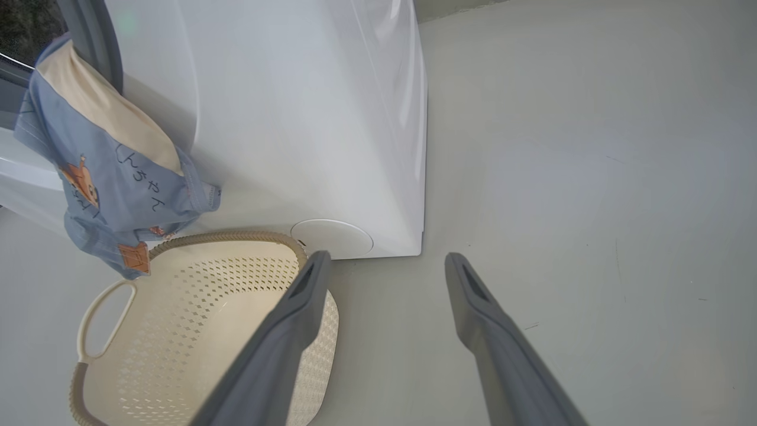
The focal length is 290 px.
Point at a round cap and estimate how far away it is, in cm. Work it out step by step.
Location: (331, 238)
Endpoints: (291, 228), (372, 248)
Apparent size = √((372 − 291)² + (248 − 228)²) = 83 px
Physical size ≈ 11.0 cm
Depth = focal length × physical size ÷ apparent size = 290 × 11.0 ÷ 83 = 38.4 cm
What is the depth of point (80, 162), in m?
0.223
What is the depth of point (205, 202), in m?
0.261
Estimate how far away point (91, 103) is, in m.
0.212
